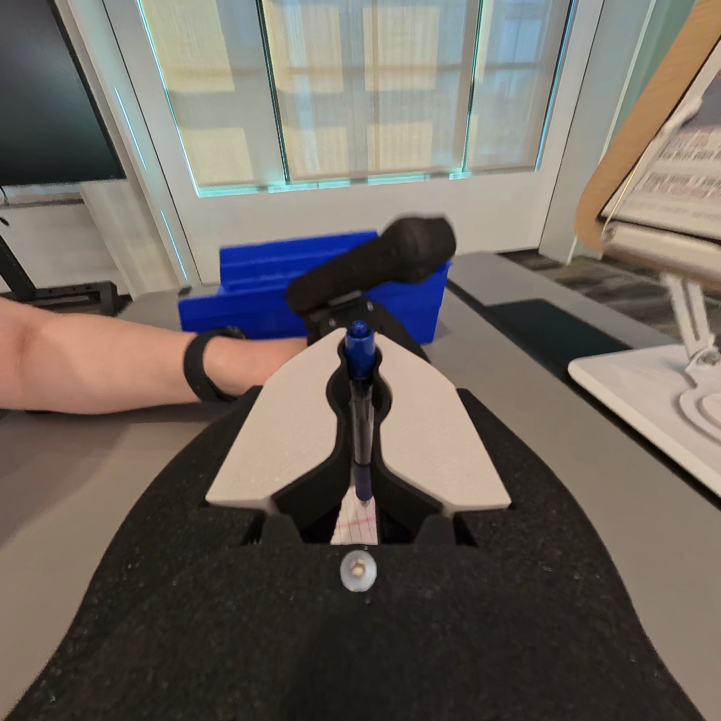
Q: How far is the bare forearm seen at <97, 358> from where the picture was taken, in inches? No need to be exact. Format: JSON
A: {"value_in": 11}
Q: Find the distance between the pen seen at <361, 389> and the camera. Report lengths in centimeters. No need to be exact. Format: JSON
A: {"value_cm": 12}
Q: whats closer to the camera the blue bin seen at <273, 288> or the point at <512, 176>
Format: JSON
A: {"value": "blue bin seen at <273, 288>"}
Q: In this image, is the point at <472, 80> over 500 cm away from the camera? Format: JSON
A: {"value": false}
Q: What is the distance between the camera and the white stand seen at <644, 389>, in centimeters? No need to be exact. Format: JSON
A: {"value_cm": 29}
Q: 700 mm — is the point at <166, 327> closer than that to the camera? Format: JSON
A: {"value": true}
